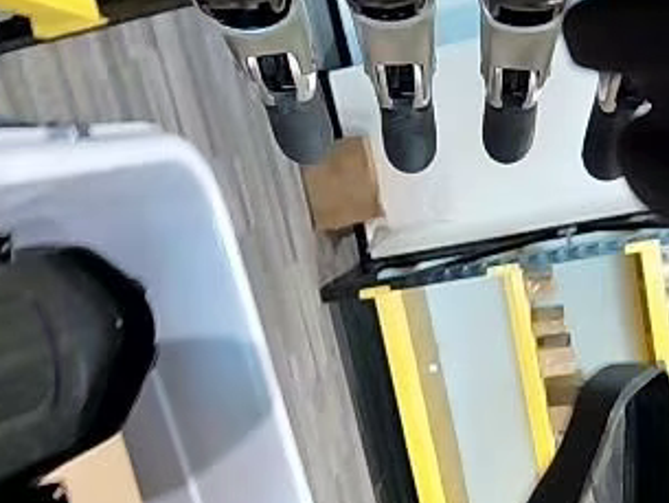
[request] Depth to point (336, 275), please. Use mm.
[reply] 1633 millimeters, roughly.
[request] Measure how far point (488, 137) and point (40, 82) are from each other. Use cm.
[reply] They're about 86.0 centimeters apart.
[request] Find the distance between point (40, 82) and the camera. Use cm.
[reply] Approximately 93.9 centimeters.
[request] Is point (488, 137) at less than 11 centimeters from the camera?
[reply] No
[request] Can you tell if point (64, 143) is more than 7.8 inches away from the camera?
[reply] Yes
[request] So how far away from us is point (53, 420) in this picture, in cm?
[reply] 40.6 centimeters.
